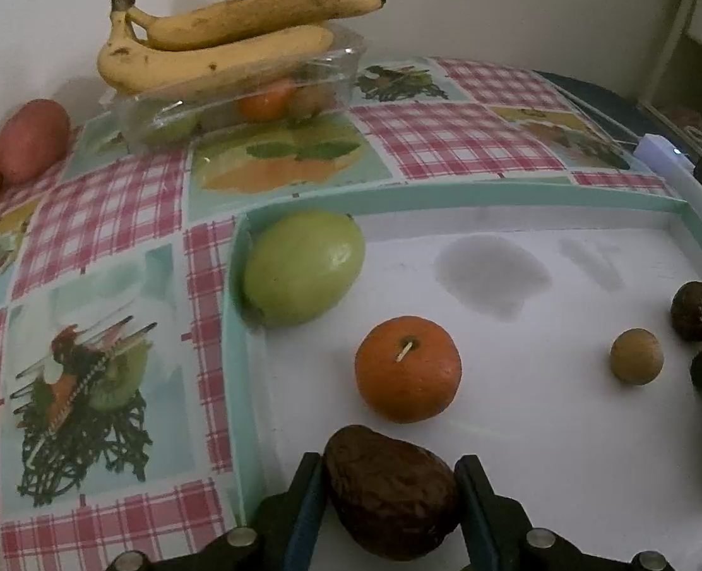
ok so the surface at (232, 173) and the large green fruit @ (303, 275), which one is further away from the camera in this shot The surface at (232, 173).
How far back from the lens is the surface at (255, 210)? Roughly is fine. 16 cm.
i need the depth for the dark wrinkled avocado @ (389, 503)
Roughly is fine. 9 cm.
The white tray @ (569, 455) closer than the surface at (134, 106)? Return a boolean. True
Check which of the surface at (311, 275) and the surface at (394, 486) is farther from the camera. The surface at (311, 275).
Tell me if the surface at (614, 360) is nearer to the camera than 30 cm. Return a boolean. True
Distance from camera to the surface at (137, 156): does it exceed 10 cm? Return a boolean. True
